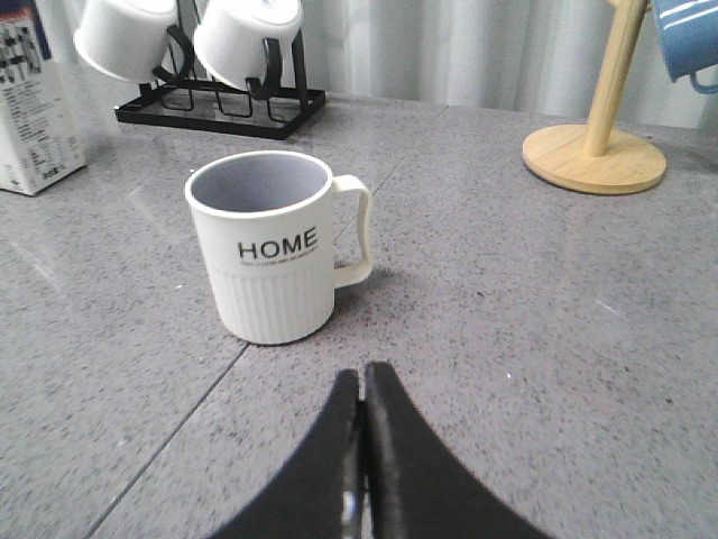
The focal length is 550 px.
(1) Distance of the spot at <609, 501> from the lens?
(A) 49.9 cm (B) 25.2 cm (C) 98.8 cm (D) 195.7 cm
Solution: (B)
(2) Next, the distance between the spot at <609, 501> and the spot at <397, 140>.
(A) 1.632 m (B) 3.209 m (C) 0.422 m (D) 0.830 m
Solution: (C)
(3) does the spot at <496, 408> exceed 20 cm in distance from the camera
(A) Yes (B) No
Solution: (A)
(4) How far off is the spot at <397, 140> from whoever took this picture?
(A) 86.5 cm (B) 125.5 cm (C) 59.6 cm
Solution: (C)
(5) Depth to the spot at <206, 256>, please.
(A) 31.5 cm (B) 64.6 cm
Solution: (A)
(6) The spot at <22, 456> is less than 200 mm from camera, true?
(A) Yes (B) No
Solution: (B)
